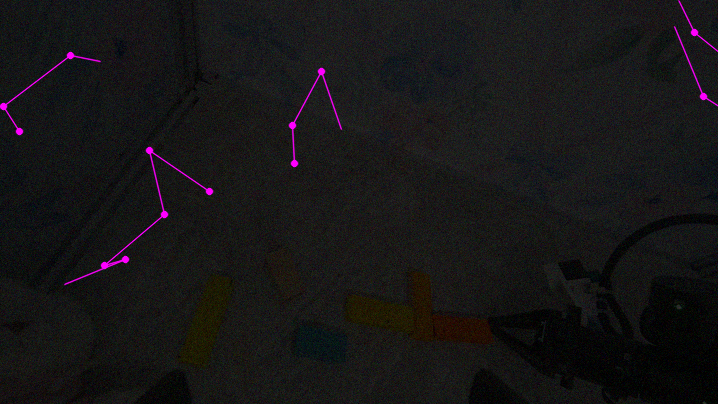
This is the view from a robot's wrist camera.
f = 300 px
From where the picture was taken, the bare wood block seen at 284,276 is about 36.4 centimeters away.
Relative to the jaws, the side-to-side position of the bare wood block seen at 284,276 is 5.9 centimeters to the left.
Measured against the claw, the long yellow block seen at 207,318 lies left.
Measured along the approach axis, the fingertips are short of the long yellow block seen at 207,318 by 17.2 centimeters.
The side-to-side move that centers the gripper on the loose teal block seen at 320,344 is 1.3 centimeters to the left.
